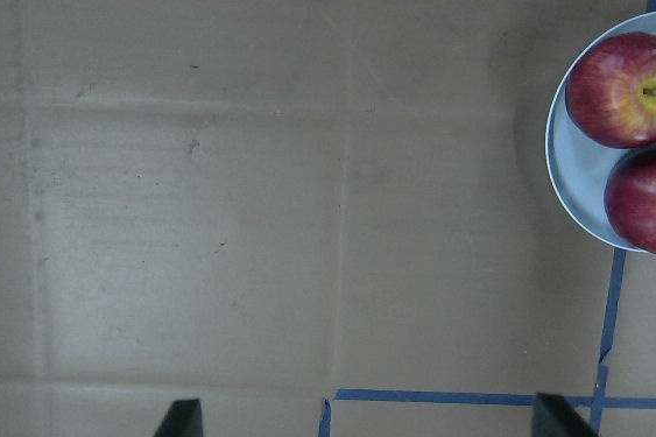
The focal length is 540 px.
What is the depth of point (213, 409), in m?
0.47
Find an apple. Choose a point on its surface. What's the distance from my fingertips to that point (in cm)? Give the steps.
Where the fingertips would meet: at (363, 409), depth ≈ 16.0 cm
Apple: at (630, 85), depth ≈ 35.6 cm
Forward = object depth − fingertip depth = 35.6 − 16.0 = 19.6 cm
Right of the fingertips ≈ 19.0 cm
Down from the fingertips ≈ -14.2 cm
Straight-line distance = √(forward² + right² + down²) = √(19.6² + 19.0² + (-14.2)²) = 30.8 cm
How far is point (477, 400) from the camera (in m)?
0.47
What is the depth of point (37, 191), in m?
0.43
